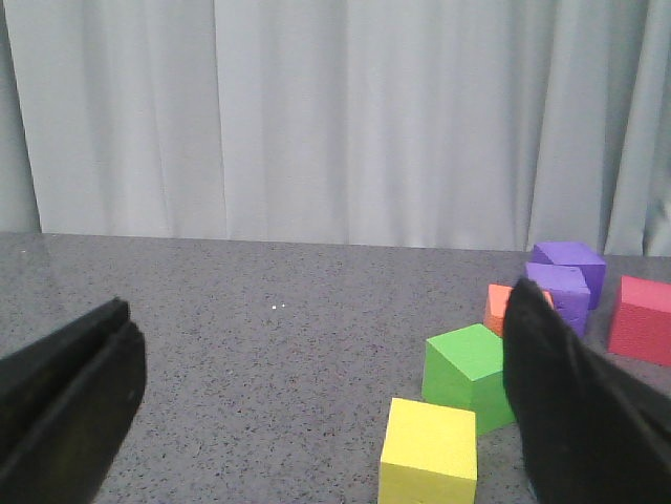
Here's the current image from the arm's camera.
The spot at 149,110 is how far from the camera?
=> About 724 millimetres
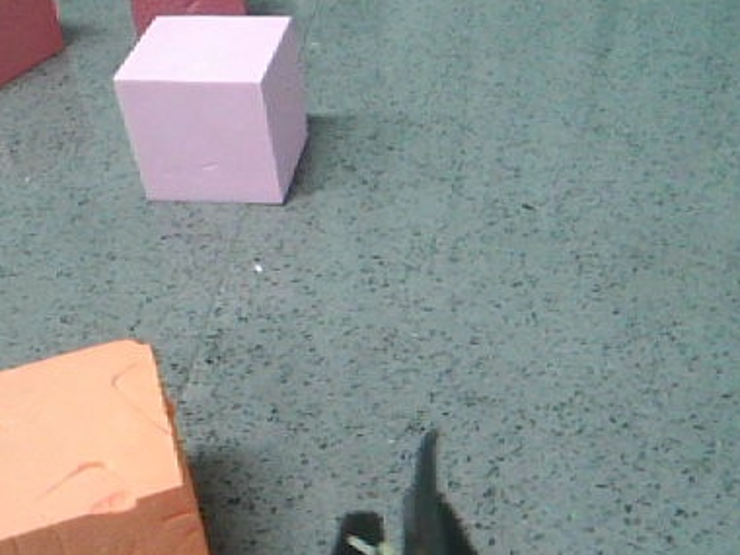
The spot at 444,330 is how far from the camera?
=> About 357 millimetres
